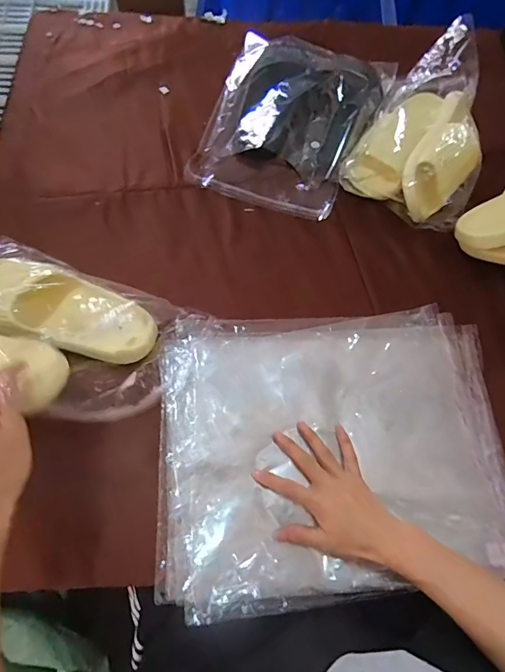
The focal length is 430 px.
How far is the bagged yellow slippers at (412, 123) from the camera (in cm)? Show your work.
Endpoints: (472, 17), (361, 197)
True size ~ 33.1 cm
Size in the image = sqrt((472 - 361)**2 + (197 - 17)**2) = 211 px
Depth = focal length * true size / size in the image = 430 * 33.1 / 211 = 67.5 cm
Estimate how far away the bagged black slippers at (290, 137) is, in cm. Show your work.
Endpoints: (323, 47), (253, 204)
True size ~ 28.9 cm
Size in the image = sqrt((323 - 253)**2 + (204 - 47)**2) = 172 px
Depth = focal length * true size / size in the image = 430 * 28.9 / 172 = 72.2 cm
